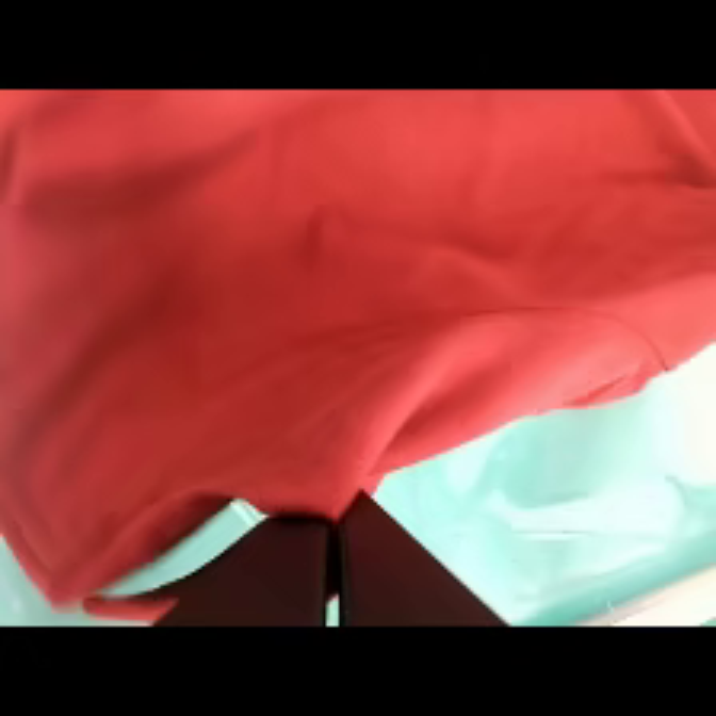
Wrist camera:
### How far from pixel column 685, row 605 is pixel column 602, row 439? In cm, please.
Roughly 14.9 centimetres.

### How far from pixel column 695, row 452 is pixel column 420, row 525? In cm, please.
Roughly 21.2 centimetres.

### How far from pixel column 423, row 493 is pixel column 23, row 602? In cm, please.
Roughly 20.3 centimetres.

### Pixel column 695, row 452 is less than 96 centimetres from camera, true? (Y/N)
Y.

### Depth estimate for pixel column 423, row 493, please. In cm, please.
Roughly 41.4 centimetres.

